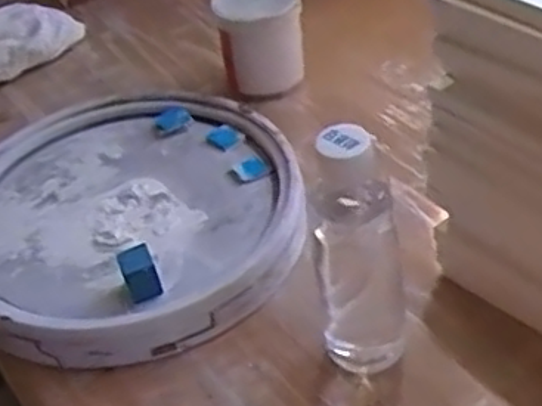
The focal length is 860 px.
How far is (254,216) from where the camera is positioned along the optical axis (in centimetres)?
69.2

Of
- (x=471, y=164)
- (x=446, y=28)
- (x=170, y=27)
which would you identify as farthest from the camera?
(x=170, y=27)

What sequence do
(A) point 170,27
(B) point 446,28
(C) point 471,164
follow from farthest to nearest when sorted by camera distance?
(A) point 170,27
(C) point 471,164
(B) point 446,28

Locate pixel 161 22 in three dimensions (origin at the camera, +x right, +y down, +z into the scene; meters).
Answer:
(-0.133, -0.220, 1.049)

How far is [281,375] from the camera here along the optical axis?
0.60 m

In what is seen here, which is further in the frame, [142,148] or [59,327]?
[142,148]

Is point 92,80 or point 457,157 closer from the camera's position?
point 457,157

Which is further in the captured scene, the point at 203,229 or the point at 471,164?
the point at 203,229

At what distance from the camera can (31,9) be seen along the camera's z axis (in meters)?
1.00

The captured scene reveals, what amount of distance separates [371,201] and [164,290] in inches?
8.20

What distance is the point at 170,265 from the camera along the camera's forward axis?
0.66 meters

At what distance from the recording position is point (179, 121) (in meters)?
0.80

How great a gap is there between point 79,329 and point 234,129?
25.6 cm

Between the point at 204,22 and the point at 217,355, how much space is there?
49.8 centimetres

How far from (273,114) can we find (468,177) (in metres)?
0.31

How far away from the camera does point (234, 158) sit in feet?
2.48

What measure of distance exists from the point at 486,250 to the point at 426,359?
8.9 centimetres

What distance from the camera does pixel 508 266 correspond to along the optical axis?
0.61 meters

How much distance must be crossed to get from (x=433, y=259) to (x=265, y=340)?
0.468 ft

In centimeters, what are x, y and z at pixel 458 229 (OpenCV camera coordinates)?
(13.4, 1.9, 62.0)

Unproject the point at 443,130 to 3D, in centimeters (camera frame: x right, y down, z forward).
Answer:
(11.3, -4.7, 56.6)

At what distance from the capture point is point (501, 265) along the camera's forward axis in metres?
0.62

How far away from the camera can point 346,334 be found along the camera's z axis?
59.1cm
